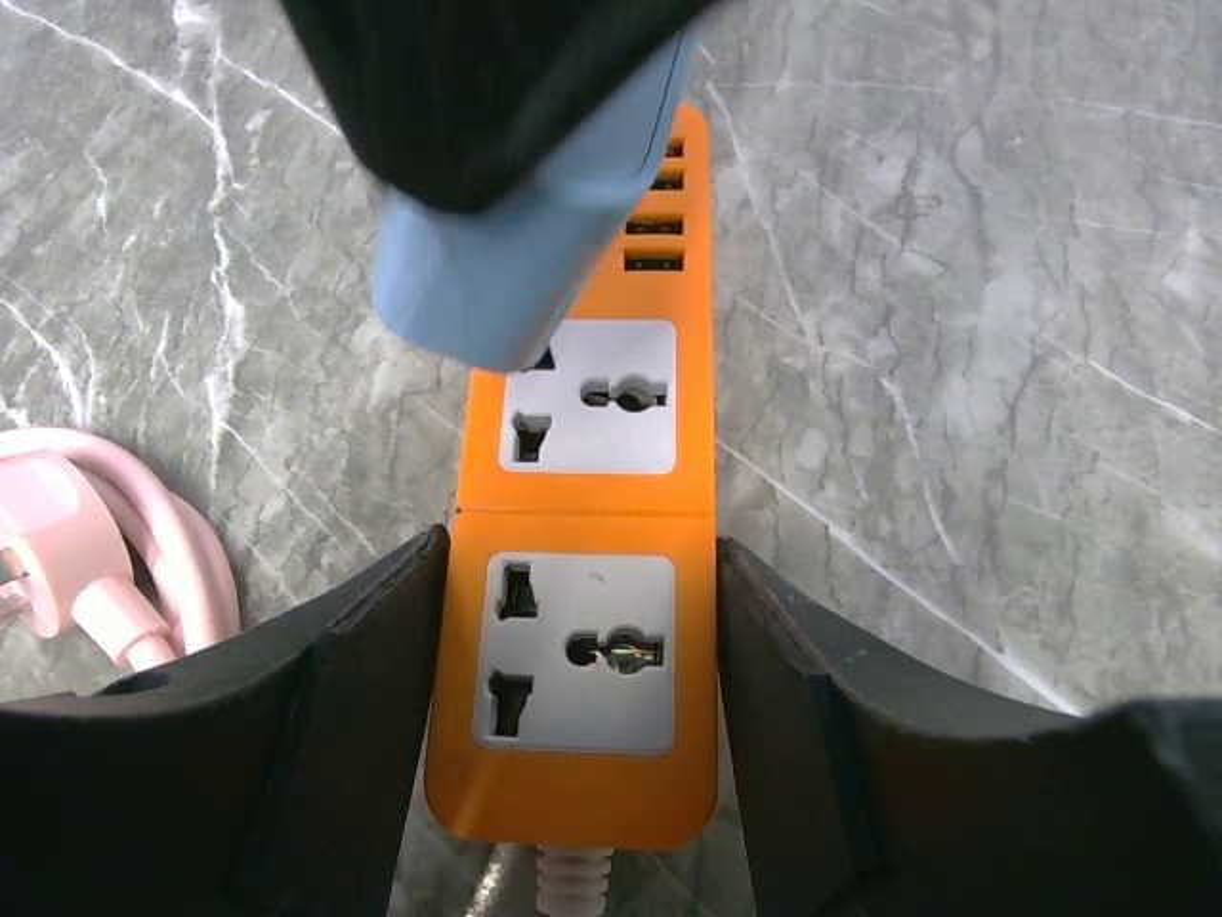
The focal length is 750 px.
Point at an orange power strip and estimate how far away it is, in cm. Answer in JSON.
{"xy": [608, 784], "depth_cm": 11.9}
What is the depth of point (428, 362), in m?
0.19
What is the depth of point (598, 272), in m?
0.16
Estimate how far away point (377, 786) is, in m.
0.10
